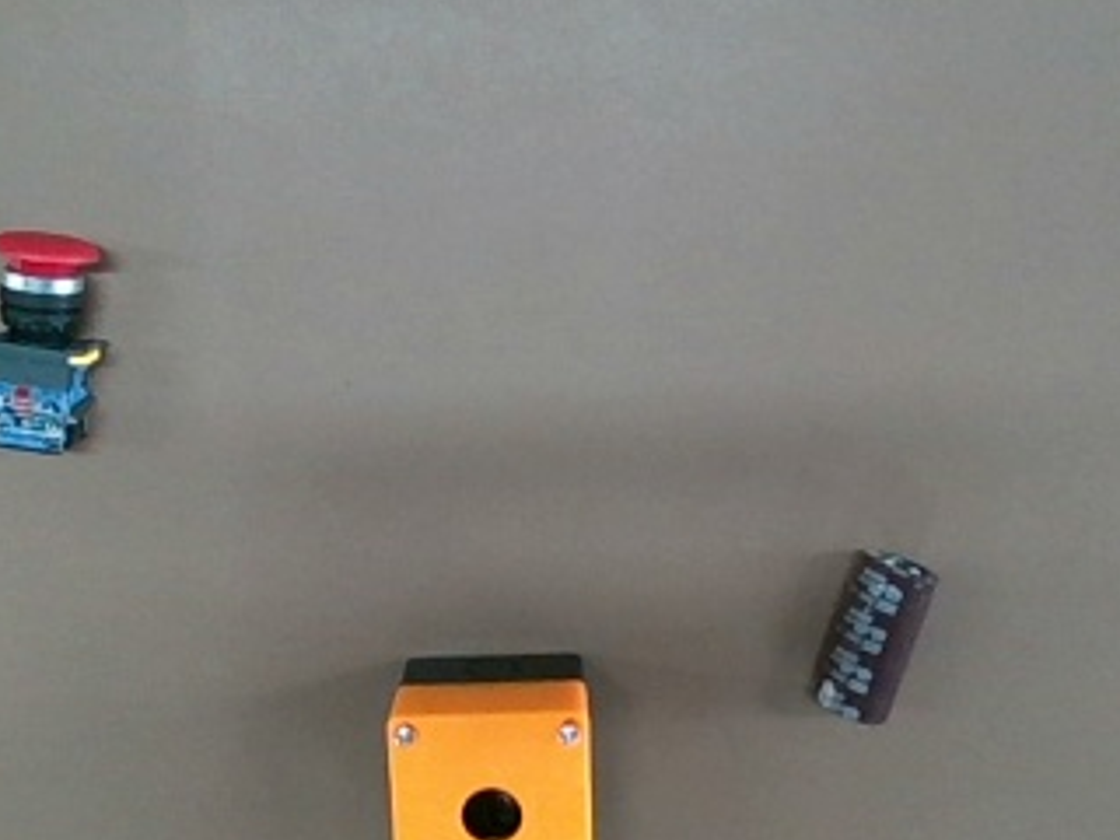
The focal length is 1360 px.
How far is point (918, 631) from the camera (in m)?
0.518
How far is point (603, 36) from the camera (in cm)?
49.5
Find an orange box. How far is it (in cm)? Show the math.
Location: (488, 726)
Edges: (391, 790), (591, 784)
Apparent size = √((591 − 391)² + (790 − 784)²) = 200 px
Real size ≈ 7.2 cm
Depth = focal length × real size ÷ apparent size = 1360 × 7.2 ÷ 200 = 49.0 cm
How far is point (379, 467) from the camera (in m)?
0.528
